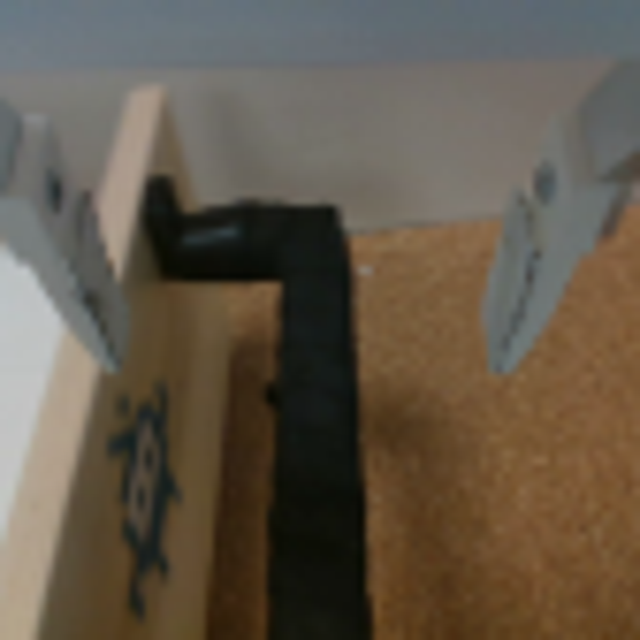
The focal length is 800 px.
<question>The handle at 316,422 closer than 49 cm to the lens?</question>
<answer>yes</answer>
<question>Give an estimate of the distance between pixel 247,590 and the handle at 316,422.</question>
<answer>16.7 cm</answer>
<question>what is distance between pixel 110,514 and pixel 316,499</question>
<answer>6.8 cm</answer>
<question>How far does the camera sit from pixel 316,499?</question>
<answer>23.4 cm</answer>
<question>farther from camera: pixel 209,560 or pixel 316,339?</question>
<answer>pixel 209,560</answer>
